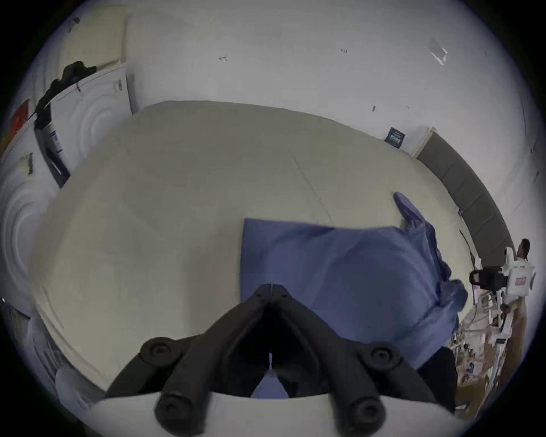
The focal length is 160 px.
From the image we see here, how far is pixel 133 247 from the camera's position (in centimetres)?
20.9

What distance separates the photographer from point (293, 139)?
1.684 feet

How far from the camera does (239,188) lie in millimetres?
328

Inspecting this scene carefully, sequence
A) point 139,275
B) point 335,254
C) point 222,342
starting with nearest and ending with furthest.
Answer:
1. point 222,342
2. point 139,275
3. point 335,254

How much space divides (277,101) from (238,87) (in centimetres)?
24.8

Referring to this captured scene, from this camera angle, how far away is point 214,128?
1.555 ft

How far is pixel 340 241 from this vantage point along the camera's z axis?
0.299m

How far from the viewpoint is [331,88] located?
0.713 meters

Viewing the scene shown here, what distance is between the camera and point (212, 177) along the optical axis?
33.3 centimetres

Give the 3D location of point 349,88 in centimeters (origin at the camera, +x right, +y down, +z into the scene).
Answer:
(46.1, -79.7, 69.2)

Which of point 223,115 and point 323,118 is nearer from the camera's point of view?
point 223,115

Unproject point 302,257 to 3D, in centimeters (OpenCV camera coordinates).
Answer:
(4.9, 6.6, 26.6)

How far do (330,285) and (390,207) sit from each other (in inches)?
13.31

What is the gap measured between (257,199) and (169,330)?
0.278m

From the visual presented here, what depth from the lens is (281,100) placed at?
78.5 cm

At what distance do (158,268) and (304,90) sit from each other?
1050mm

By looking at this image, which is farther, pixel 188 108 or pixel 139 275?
pixel 188 108

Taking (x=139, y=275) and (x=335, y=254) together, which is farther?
(x=335, y=254)

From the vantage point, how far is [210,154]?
1.239 feet

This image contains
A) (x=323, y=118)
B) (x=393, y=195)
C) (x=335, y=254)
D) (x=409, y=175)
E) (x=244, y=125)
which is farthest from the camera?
(x=323, y=118)

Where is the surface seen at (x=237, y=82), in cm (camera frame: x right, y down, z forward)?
(-20.4, -78.0, 68.9)

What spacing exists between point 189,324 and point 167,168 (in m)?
0.341

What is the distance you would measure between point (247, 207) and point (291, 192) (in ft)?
0.346
